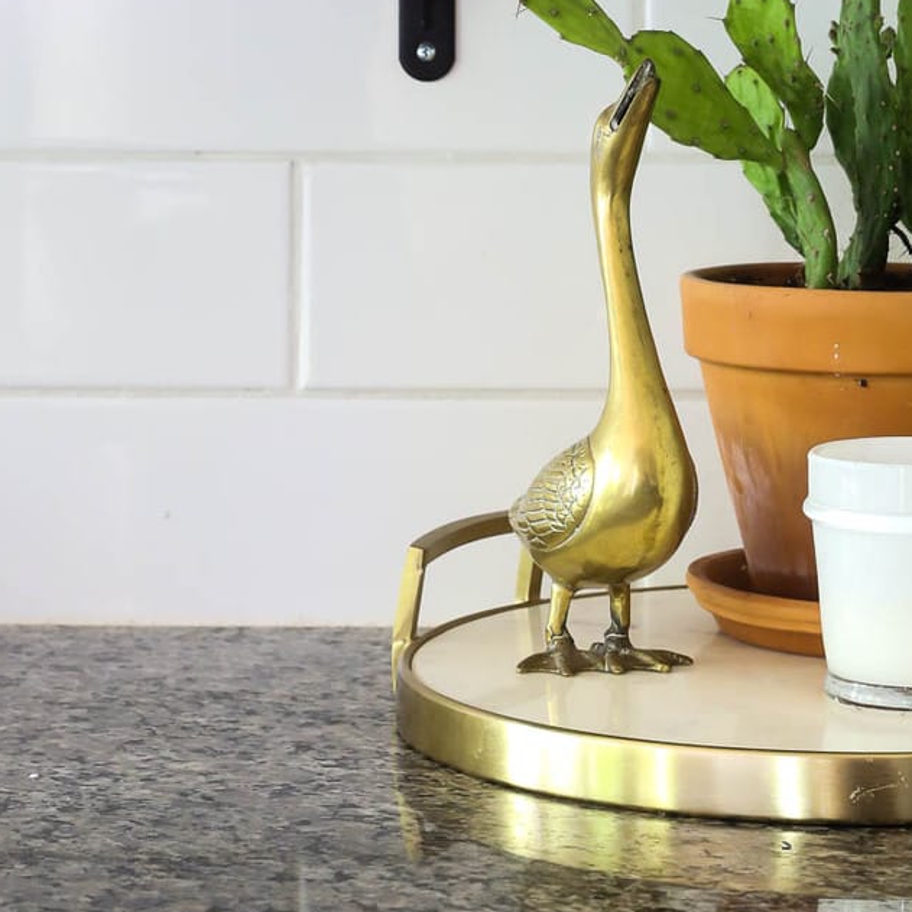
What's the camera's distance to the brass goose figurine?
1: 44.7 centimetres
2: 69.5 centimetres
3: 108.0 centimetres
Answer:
3: 108.0 centimetres
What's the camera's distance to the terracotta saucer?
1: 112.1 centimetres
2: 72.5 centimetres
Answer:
1: 112.1 centimetres
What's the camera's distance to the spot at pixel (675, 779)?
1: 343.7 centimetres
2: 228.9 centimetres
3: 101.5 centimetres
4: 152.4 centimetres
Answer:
3: 101.5 centimetres
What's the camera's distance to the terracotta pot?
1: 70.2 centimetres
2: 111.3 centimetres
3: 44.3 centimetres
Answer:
2: 111.3 centimetres
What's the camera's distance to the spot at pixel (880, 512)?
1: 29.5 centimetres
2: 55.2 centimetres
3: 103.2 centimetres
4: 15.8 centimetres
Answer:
3: 103.2 centimetres
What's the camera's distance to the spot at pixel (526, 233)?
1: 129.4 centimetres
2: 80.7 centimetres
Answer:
1: 129.4 centimetres
